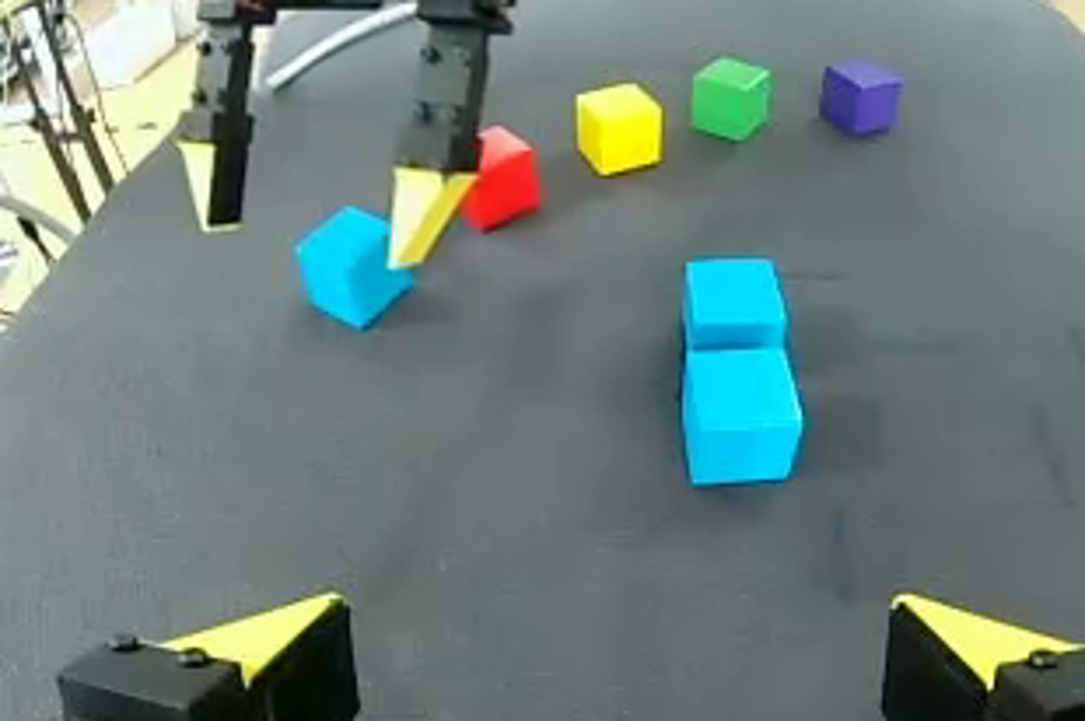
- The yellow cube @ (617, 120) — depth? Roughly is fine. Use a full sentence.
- By my estimate, the yellow cube @ (617, 120) is 32cm from the camera.
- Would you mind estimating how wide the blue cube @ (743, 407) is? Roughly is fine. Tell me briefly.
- Width-wise, the blue cube @ (743, 407) comes in at 3cm.
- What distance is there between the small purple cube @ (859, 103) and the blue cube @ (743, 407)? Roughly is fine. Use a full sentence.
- Taking depth into account, the small purple cube @ (859, 103) and the blue cube @ (743, 407) are 22cm apart.
